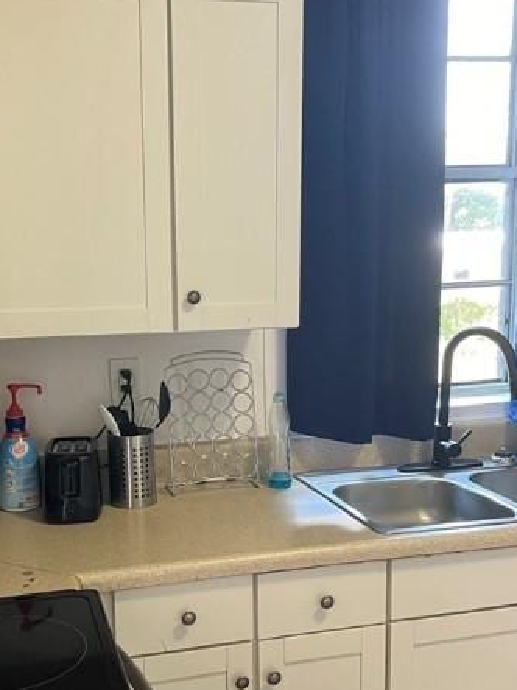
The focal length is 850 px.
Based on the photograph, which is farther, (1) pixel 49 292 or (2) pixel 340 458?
(2) pixel 340 458

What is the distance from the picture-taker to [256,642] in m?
1.77

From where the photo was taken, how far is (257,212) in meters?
1.99

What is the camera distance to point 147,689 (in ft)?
4.11

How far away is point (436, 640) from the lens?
1.91m

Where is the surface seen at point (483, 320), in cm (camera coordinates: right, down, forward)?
(69, -7, 273)

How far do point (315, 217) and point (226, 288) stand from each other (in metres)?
0.42

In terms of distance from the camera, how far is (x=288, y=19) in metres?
1.97

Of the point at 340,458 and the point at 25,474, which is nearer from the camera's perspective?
the point at 25,474

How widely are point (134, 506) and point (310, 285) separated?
75 centimetres

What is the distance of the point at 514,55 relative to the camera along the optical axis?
8.79ft

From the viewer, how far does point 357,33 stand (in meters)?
2.28

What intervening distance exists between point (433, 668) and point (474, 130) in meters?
1.58

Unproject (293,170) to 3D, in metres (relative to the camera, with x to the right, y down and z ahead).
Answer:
(0.08, -0.40, 2.02)

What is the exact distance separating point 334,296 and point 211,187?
0.52 m

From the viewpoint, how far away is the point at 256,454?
235 centimetres

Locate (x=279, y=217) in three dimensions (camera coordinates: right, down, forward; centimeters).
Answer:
(5, -29, 201)

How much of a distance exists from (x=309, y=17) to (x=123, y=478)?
1.24 metres

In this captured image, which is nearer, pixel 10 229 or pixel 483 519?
pixel 10 229

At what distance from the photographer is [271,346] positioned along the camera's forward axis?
7.83ft

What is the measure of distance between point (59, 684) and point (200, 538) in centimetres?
65
